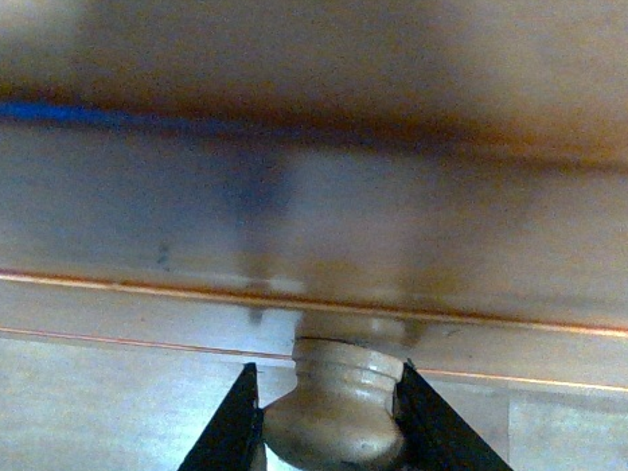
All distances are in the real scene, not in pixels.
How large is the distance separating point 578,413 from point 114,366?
1.151 ft

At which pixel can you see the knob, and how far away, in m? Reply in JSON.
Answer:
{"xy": [335, 425], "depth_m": 0.078}

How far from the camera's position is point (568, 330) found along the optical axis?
0.079 m

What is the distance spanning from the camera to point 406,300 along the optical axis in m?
0.075

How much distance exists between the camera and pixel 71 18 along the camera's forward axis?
40 mm

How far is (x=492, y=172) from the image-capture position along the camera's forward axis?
46mm

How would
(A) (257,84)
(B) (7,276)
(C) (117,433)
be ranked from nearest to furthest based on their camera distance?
(A) (257,84)
(B) (7,276)
(C) (117,433)

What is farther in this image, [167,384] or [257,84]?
[167,384]

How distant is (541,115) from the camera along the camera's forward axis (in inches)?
1.68

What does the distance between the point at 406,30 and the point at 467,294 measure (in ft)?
0.135

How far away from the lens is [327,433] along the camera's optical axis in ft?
0.256

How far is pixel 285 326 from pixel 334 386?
12 mm

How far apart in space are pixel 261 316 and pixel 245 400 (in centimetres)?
1.3

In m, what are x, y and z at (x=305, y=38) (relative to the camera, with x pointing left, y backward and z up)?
(0.001, -0.041, 0.015)

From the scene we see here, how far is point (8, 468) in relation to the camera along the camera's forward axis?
360mm

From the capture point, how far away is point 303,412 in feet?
0.262

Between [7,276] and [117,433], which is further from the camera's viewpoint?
[117,433]

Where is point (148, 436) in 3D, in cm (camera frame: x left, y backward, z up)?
(12.1, -37.8, -14.8)
